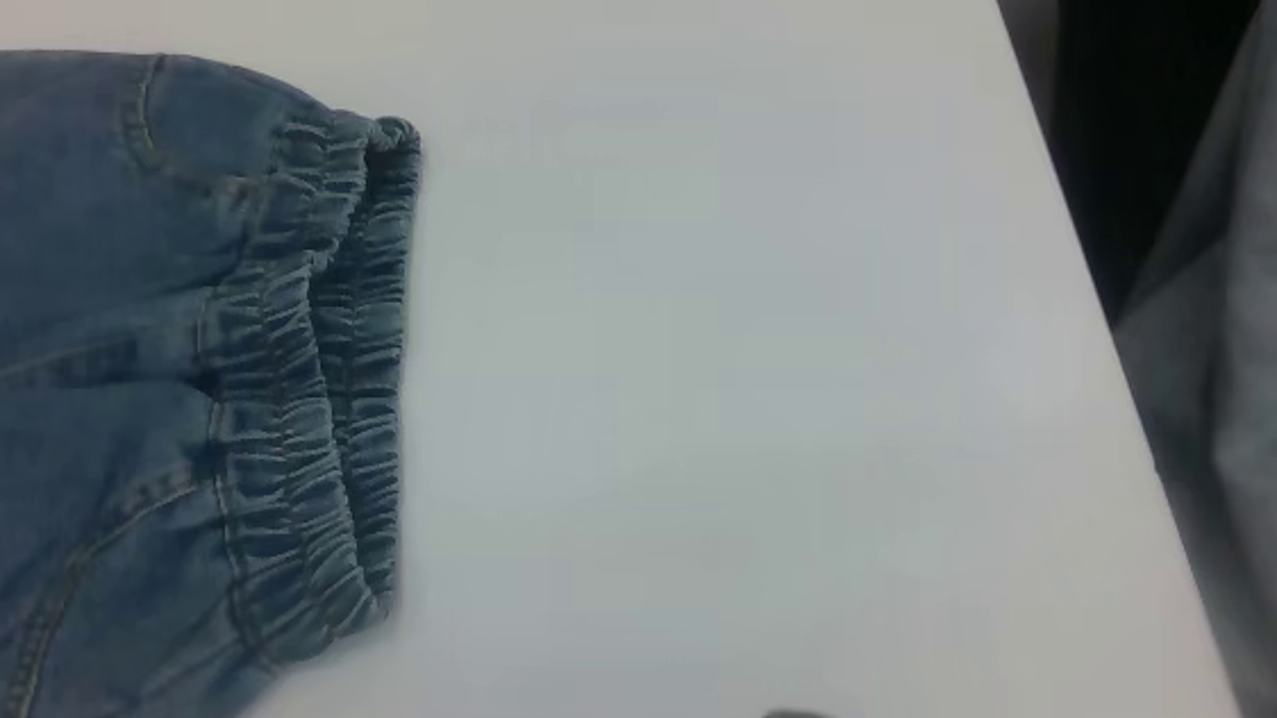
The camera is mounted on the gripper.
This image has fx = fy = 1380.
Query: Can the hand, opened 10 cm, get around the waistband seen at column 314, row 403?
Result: Yes
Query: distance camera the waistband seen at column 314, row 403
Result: 496 mm
